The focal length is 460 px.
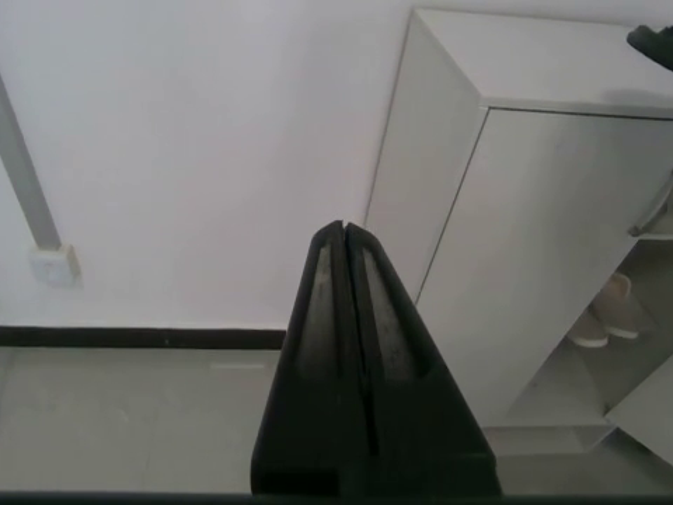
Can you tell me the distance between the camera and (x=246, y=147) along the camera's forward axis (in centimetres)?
66.1

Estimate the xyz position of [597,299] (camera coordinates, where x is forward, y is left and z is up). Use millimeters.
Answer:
(762, -417, -76)

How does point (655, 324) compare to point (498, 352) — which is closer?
point (498, 352)

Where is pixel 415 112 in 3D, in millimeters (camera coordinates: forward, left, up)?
(537, -90, 160)

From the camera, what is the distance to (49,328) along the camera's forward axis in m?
0.868

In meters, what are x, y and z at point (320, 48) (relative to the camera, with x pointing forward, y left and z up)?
(0.583, 0.022, 0.258)

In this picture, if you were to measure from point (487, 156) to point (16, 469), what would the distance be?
2.919ft

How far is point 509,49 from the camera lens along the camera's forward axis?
0.464 meters

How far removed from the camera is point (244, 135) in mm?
649

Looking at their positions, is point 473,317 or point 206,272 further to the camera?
point 206,272

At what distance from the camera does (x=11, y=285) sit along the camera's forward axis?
78.9cm

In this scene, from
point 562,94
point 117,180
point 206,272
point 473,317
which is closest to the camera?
point 562,94

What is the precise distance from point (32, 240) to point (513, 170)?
0.728 m

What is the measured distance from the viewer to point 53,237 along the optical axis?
28.25 inches

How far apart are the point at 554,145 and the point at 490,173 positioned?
5.5cm

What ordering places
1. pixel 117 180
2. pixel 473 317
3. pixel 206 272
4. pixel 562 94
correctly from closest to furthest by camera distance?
pixel 562 94
pixel 473 317
pixel 117 180
pixel 206 272

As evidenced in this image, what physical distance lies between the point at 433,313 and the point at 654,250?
464 mm

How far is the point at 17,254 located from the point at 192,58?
472 mm

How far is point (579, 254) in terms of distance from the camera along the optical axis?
1.660 feet

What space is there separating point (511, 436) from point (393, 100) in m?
0.686

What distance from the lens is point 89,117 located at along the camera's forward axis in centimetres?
60.2

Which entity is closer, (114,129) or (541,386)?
(114,129)

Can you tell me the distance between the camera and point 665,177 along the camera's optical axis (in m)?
0.448
